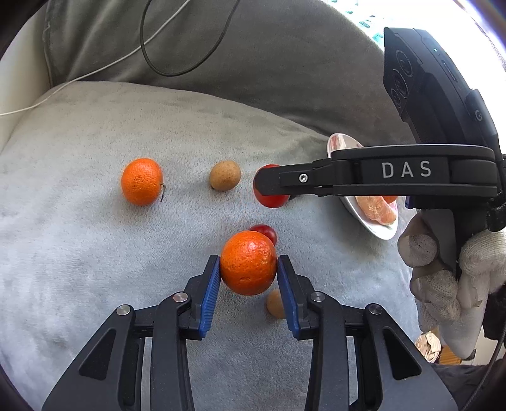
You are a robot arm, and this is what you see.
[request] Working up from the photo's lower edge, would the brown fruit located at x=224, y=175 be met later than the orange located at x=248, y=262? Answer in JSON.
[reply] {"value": "yes"}
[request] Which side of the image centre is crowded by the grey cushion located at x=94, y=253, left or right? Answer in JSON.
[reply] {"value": "left"}
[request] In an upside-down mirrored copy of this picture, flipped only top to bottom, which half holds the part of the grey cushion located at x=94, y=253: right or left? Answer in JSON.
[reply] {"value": "left"}
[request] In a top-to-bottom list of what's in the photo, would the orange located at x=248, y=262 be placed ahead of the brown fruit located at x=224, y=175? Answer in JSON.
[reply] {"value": "no"}
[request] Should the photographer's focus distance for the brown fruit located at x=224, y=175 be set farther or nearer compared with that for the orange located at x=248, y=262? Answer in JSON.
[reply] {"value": "farther"}
